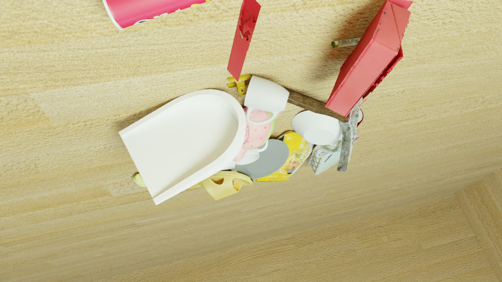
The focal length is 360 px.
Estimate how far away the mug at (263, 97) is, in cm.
81.1
